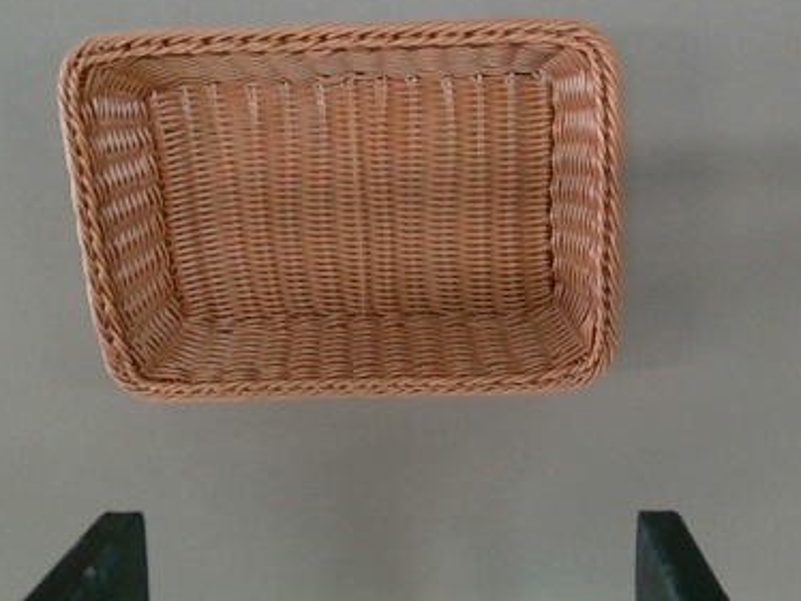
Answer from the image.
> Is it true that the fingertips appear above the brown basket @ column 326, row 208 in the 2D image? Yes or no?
no
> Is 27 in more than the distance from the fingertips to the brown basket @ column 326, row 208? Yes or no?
yes
